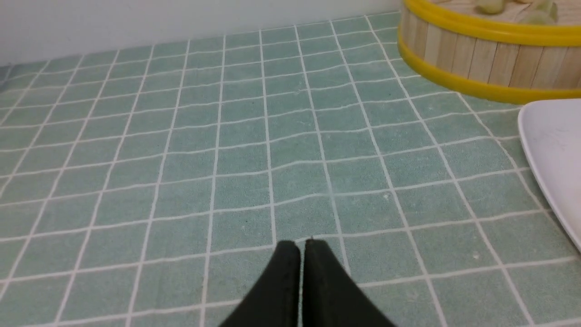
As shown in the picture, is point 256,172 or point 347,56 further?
point 347,56

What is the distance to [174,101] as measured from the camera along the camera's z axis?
0.446m

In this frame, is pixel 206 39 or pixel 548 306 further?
pixel 206 39

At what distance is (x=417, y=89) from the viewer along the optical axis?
0.416 meters

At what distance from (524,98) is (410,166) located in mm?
138

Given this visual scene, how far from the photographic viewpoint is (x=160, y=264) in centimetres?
28.8

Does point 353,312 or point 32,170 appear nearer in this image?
point 353,312

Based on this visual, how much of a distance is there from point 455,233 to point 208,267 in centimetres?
17.1

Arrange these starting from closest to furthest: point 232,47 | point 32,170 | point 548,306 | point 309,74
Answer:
point 548,306 → point 32,170 → point 309,74 → point 232,47

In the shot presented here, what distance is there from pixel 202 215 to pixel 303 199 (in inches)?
3.13

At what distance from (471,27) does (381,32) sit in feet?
0.548

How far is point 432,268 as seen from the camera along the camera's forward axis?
0.264 m

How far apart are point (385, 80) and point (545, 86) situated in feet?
0.480

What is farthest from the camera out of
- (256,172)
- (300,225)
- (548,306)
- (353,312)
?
(256,172)

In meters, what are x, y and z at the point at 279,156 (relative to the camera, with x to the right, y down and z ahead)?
(-0.012, -0.011, 0.361)

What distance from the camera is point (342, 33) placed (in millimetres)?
526

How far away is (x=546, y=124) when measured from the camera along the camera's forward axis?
0.332 metres

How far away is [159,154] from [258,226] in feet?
0.441

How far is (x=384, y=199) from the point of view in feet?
1.024

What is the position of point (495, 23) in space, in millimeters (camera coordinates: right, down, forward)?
(173, -124, 352)

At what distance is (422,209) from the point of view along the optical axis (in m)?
0.301

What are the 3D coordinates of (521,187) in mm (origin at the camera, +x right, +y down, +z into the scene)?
(171, 14, 307)

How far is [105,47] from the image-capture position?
55.5 centimetres
